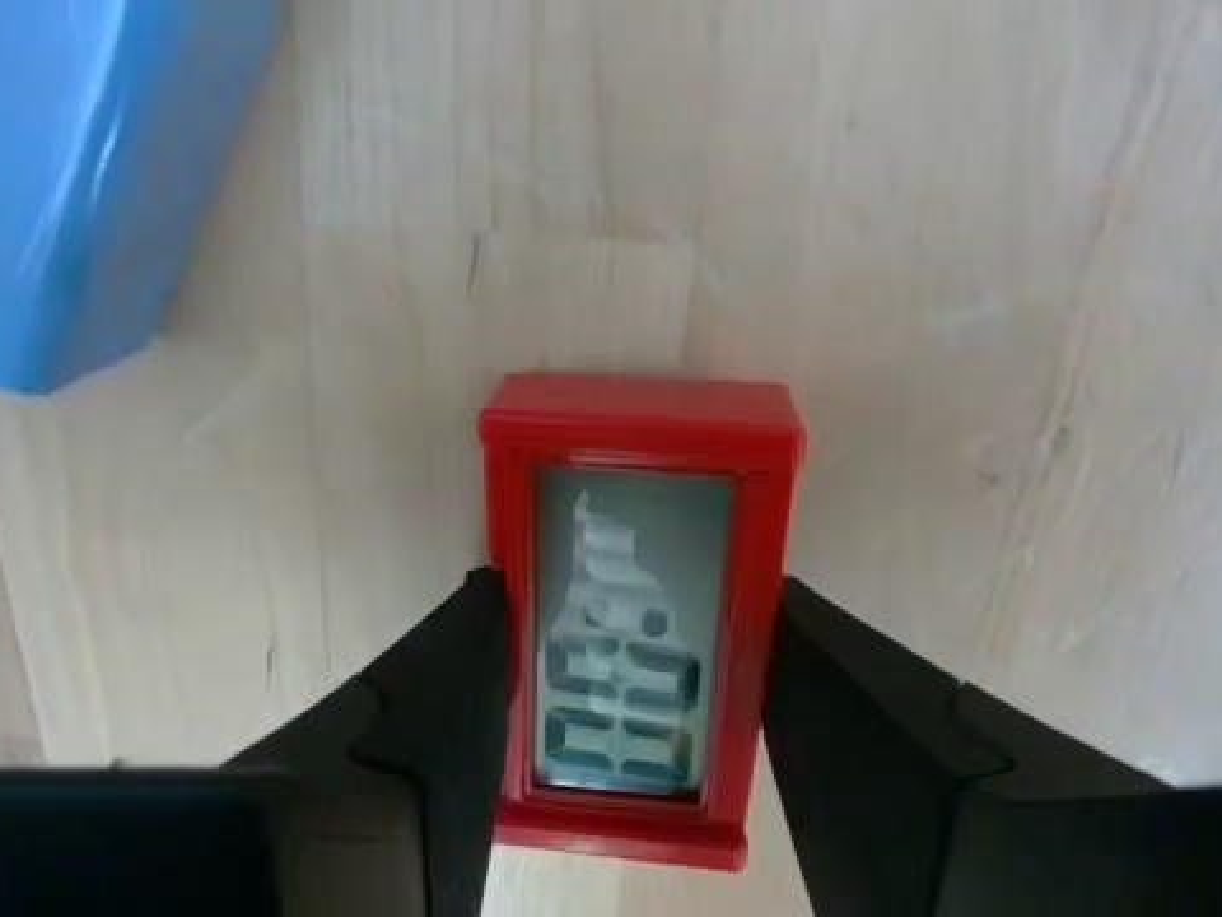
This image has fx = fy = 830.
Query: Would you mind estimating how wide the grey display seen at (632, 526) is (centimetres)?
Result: approximately 2.2 cm
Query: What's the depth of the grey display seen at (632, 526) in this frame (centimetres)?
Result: approximately 9.5 cm
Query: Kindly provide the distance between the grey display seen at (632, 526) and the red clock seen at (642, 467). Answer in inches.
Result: approximately 0.3 in
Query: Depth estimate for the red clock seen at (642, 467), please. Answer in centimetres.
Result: approximately 9.2 cm
